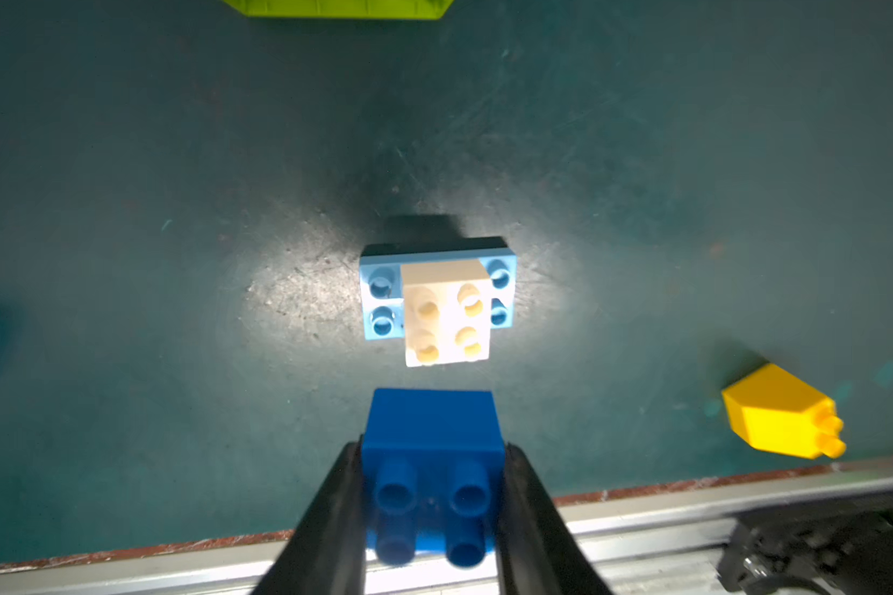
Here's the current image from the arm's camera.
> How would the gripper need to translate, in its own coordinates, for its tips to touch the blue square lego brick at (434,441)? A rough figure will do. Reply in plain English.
My fingers reach the blue square lego brick at (434,441) once I move 0 millimetres right, 23 millimetres up and 10 millimetres back.
